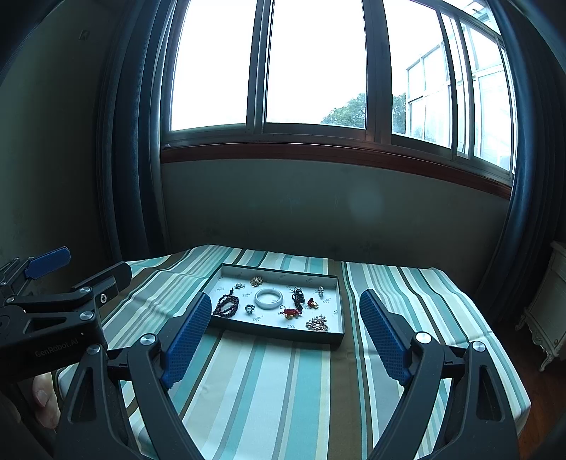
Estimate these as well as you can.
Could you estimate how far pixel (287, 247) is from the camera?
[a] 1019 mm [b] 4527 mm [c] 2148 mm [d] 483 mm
a

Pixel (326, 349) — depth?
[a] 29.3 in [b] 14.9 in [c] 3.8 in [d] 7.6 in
b

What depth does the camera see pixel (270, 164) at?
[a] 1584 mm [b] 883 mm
b

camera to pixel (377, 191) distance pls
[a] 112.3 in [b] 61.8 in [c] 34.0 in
c

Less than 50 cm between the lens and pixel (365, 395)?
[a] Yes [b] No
a

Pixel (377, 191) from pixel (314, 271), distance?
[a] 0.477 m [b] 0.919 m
a

